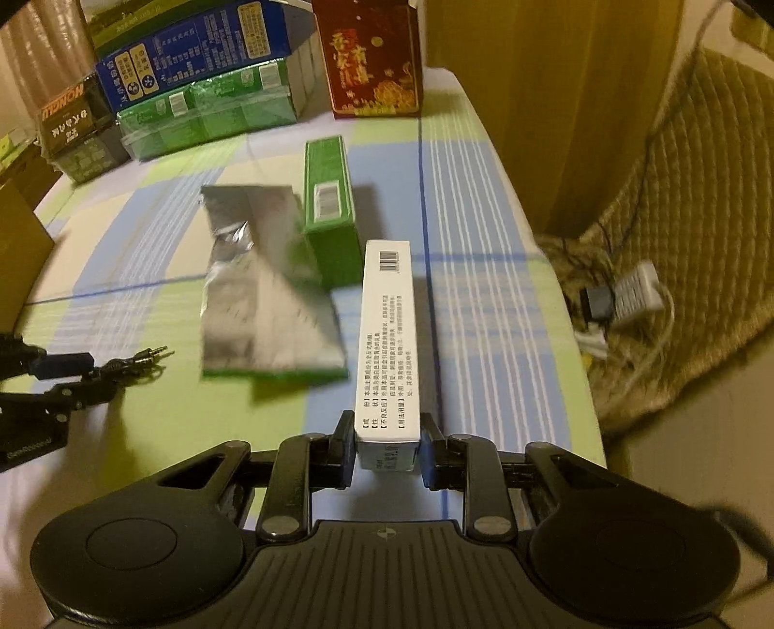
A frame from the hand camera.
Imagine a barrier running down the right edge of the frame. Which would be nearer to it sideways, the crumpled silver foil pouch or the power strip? The power strip
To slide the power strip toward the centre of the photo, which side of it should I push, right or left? Right
